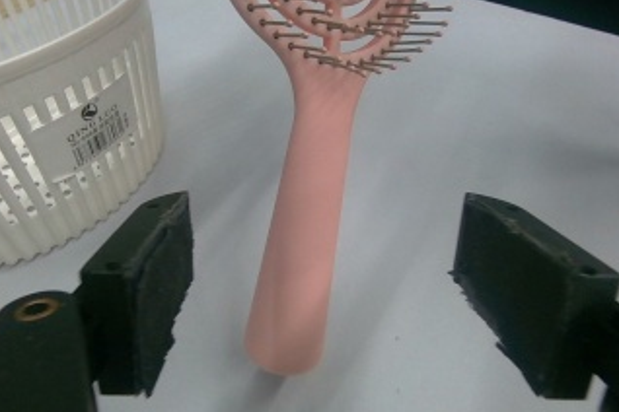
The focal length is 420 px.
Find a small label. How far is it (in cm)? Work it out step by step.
Location: (76, 137)
Opposite edges: (38, 163), (132, 102)
Size in the image = sqrt((132 - 38)^2 + (163 - 102)^2) = 112 px
Physical size ≈ 4.8 cm
Distance from the camera = focal length * physical size / size in the image = 420 * 4.8 / 112 = 18.0 cm
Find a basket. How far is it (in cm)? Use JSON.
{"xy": [20, 121], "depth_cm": 14.9}
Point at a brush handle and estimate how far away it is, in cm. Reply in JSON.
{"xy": [289, 306], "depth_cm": 14.9}
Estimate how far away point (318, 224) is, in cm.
14.9
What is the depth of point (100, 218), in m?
0.212
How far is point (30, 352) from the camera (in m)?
0.055
